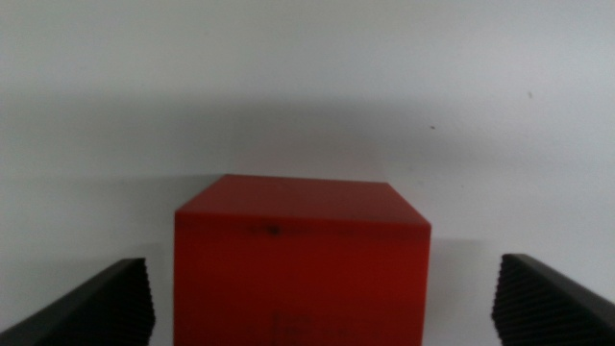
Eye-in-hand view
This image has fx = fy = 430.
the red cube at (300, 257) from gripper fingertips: 0.031 m
